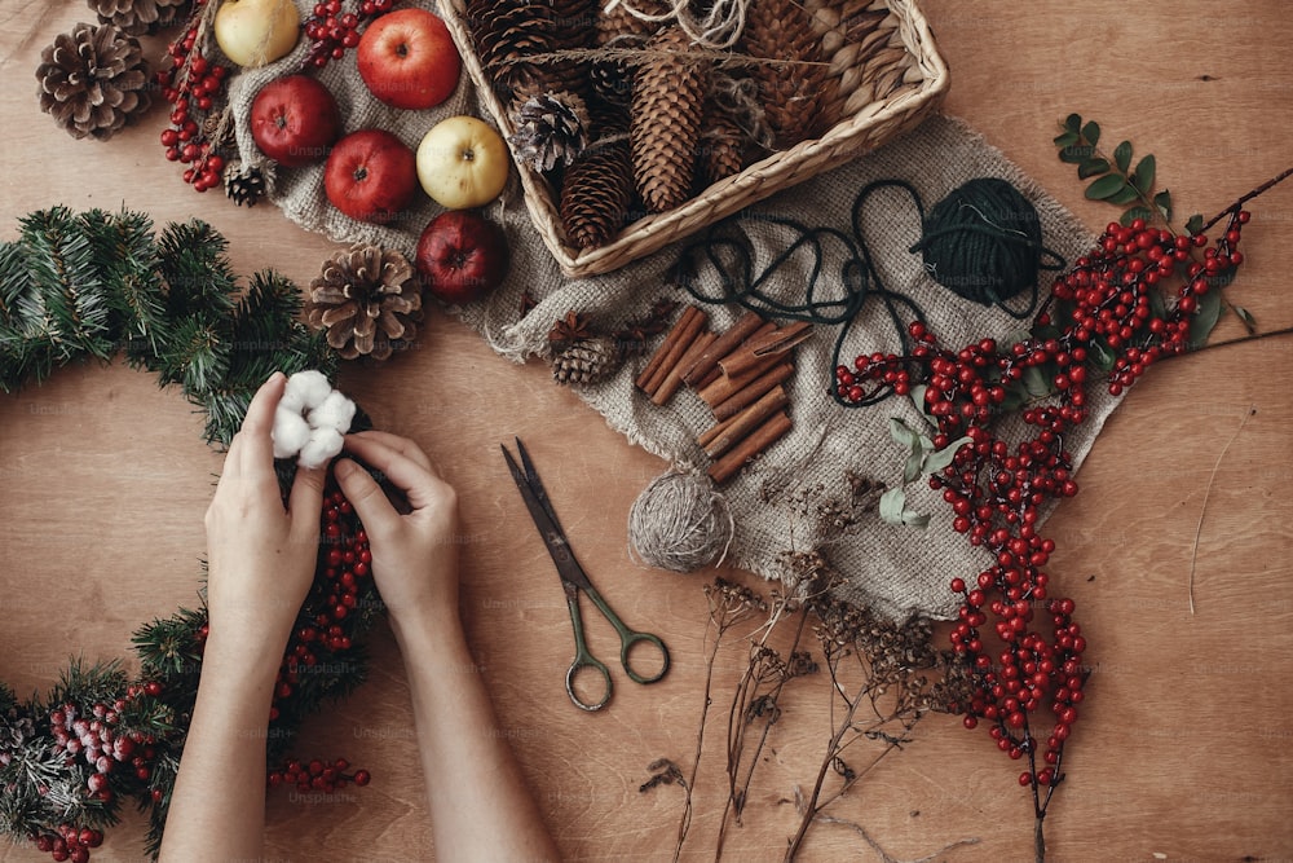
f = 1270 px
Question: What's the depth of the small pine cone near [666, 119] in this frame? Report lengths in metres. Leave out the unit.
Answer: 0.811

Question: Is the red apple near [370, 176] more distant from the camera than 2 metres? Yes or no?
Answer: No.

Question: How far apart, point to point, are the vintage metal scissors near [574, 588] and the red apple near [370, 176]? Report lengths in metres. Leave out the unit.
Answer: 0.311

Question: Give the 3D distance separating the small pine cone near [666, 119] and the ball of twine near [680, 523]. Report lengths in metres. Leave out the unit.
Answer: 0.259

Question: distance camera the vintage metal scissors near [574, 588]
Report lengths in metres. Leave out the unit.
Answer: 0.870

